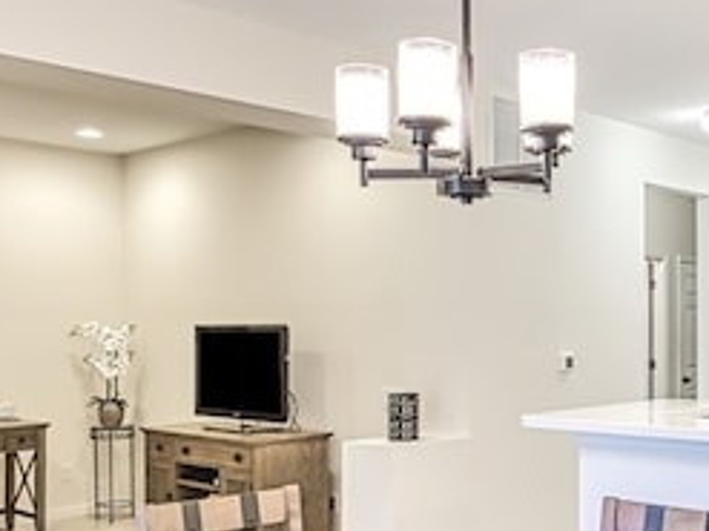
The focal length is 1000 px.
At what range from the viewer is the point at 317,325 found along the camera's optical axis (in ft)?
21.4

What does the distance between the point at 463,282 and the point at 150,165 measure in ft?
11.6

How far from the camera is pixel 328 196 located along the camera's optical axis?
6.44 metres

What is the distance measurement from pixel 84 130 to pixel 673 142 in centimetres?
409

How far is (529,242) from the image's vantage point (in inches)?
228

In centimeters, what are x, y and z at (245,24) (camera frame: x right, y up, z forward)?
(-44, 104, 459)

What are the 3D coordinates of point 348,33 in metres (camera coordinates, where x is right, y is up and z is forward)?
(0.00, 1.04, 4.66)

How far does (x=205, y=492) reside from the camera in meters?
6.61

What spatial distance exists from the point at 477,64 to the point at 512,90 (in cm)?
55

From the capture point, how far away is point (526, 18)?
4.26 metres

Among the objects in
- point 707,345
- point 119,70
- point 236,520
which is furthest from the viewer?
point 707,345

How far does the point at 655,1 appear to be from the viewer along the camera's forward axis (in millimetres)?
3945

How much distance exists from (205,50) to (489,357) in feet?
7.38

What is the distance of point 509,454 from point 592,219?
157cm

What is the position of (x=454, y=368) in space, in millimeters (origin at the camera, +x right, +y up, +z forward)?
(564, -573, 5519)

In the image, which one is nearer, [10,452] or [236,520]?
[236,520]

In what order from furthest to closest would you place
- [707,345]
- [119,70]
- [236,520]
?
[707,345] → [119,70] → [236,520]

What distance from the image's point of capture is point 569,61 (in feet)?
6.85

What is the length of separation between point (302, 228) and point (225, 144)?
1.12 m

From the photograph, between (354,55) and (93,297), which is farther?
(93,297)

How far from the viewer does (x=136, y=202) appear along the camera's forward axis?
8.39 m

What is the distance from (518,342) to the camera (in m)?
5.72
